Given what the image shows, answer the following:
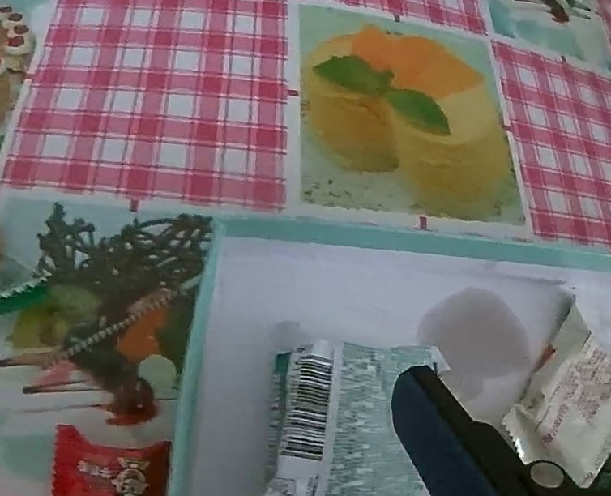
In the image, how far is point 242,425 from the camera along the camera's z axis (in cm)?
16.5

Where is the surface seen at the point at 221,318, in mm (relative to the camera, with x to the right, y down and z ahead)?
(-29, 25, 175)

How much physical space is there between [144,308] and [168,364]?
23 mm

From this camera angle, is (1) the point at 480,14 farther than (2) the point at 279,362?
Yes

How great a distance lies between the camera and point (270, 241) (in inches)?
6.86

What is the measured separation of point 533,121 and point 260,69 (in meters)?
0.151

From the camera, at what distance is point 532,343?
0.201m

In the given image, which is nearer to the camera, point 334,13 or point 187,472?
point 187,472

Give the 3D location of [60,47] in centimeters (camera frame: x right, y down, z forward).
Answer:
(-11.5, -9.8, 20.5)

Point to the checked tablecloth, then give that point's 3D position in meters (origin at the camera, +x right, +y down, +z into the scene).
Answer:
(168, 96), at (-0.059, -0.068, 0.207)

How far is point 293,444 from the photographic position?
0.462 ft

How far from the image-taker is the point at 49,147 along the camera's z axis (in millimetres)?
187

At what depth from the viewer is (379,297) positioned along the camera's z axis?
7.53 inches

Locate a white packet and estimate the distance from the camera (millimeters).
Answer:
[569,391], 176 millimeters

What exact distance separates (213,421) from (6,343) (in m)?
0.083

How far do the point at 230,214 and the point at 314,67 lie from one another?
8.7cm

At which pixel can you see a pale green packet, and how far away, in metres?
(342, 436), 0.145 metres

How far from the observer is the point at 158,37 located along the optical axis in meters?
0.216

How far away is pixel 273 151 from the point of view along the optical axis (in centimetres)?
20.8

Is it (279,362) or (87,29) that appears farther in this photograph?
(87,29)

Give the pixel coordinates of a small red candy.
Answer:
(107, 472)
